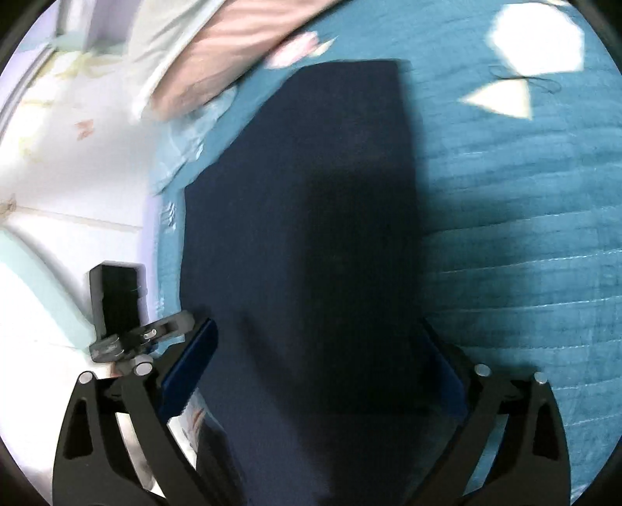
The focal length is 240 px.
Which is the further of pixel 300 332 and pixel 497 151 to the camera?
pixel 300 332

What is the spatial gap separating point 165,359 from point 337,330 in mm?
101

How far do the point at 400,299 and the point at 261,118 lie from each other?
0.24 m

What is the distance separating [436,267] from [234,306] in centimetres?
18.8

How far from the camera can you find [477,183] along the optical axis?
92mm

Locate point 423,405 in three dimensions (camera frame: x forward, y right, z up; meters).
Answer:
(0.097, 0.059, -0.078)

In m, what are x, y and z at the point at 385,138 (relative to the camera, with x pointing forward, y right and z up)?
(0.131, 0.047, 0.072)

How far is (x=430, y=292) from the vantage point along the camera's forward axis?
0.11 meters

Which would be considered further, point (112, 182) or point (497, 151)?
point (112, 182)

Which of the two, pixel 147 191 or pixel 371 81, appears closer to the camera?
pixel 371 81

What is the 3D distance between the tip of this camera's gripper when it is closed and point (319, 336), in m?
0.03

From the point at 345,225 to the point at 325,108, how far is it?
10.5cm

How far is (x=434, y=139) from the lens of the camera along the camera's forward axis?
0.11 metres

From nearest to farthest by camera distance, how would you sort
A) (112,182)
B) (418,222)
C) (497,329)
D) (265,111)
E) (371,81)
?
(497,329) < (418,222) < (371,81) < (265,111) < (112,182)

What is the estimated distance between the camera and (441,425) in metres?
0.09

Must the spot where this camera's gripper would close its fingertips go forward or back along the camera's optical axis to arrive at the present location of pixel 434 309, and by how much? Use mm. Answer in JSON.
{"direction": "back", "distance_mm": 25}

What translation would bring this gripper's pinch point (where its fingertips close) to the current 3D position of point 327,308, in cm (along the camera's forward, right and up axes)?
(2.2, 1.0, 0.2)

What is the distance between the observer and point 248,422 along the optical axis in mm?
199

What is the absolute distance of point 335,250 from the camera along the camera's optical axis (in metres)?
0.15

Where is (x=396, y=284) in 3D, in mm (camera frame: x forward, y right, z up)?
(121, 46, -15)

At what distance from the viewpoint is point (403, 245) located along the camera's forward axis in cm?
12.0

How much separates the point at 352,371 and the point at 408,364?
0.121 feet

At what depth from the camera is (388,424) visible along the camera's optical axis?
0.11 metres

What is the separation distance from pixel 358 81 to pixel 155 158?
623 millimetres

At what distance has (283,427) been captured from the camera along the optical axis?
164 mm

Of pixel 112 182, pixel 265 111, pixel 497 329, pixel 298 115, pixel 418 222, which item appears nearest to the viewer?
pixel 497 329

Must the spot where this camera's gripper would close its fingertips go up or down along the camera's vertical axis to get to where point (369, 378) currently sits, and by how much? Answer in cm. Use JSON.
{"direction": "down", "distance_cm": 3.5}
